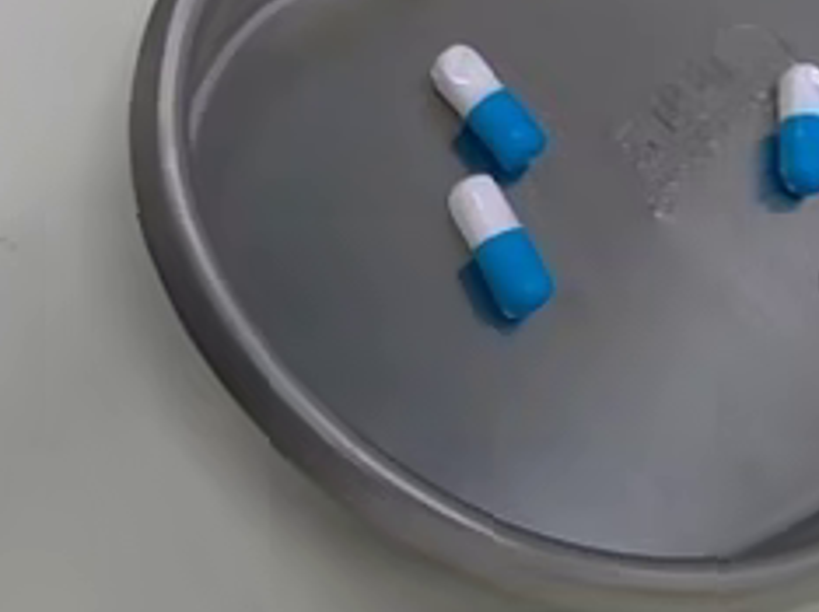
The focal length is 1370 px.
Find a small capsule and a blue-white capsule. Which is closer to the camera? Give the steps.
Small capsule: at (505, 260), depth ≈ 18.0 cm
Blue-white capsule: at (803, 96), depth ≈ 20.5 cm
Depths: 18.0 < 20.5
Answer: small capsule
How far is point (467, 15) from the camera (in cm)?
20.1
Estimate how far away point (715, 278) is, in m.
0.20
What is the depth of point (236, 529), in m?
0.17
